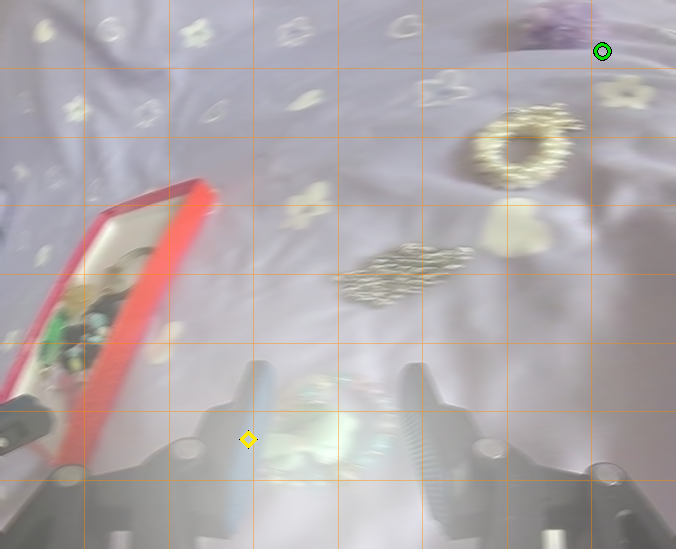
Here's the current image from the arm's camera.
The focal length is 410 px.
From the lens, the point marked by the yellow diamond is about 0.087 m away.
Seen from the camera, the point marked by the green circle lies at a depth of 0.240 m.
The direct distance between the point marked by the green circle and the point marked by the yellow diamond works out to 0.355 m.
